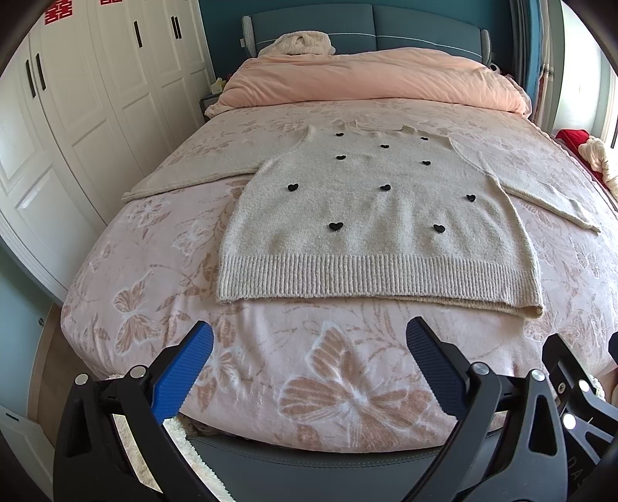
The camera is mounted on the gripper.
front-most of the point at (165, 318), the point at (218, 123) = the point at (165, 318)
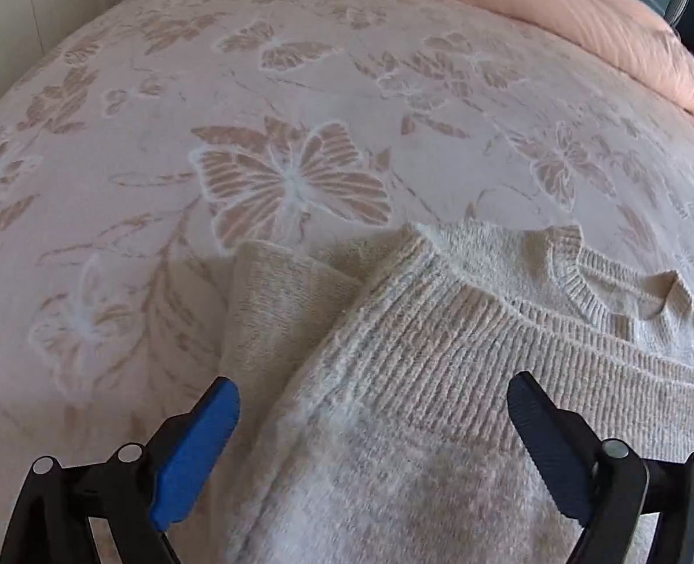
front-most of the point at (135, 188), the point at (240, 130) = the point at (135, 188)
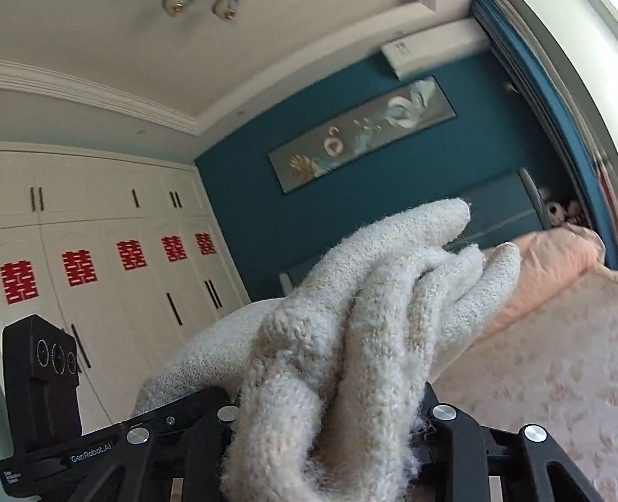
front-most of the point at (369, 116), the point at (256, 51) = the point at (256, 51)
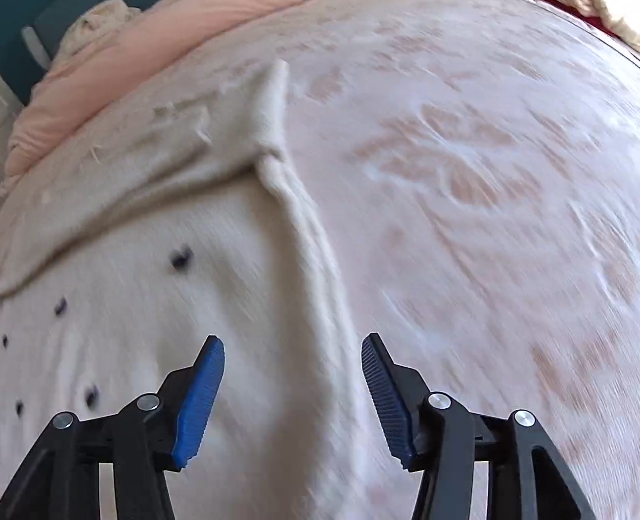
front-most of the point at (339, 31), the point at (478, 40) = the point at (478, 40)
